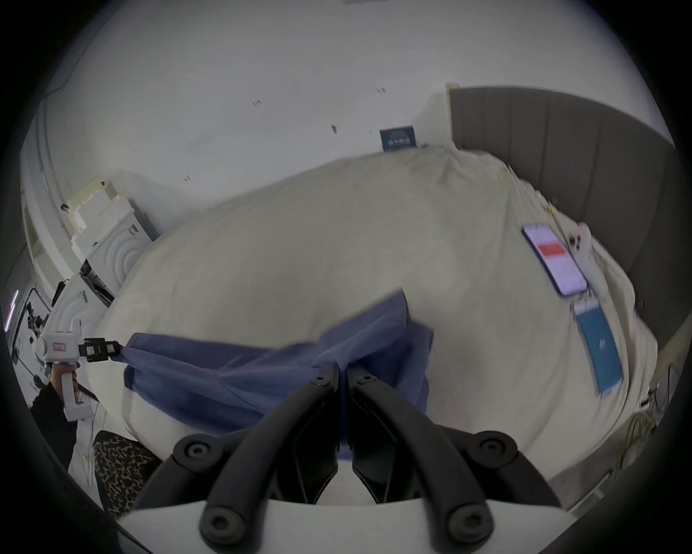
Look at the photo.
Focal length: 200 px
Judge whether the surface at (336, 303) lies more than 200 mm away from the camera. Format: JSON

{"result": true}

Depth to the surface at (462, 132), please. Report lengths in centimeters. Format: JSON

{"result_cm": 63.8}

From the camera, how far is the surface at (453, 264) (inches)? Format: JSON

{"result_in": 11.6}

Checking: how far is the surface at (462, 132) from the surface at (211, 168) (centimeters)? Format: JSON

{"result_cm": 135.3}

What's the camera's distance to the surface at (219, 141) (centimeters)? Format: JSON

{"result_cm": 84.4}

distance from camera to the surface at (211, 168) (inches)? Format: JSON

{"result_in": 37.5}

